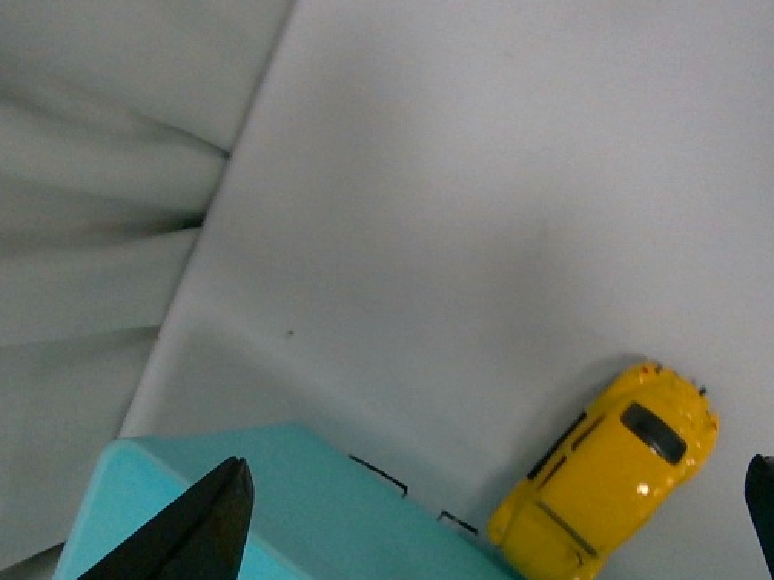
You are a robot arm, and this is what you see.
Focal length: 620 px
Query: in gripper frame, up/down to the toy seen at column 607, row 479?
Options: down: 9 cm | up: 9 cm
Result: down: 9 cm
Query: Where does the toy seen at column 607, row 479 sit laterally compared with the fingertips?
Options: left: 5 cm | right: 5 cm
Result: right: 5 cm
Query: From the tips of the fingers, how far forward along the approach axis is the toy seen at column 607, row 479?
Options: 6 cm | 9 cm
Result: 9 cm
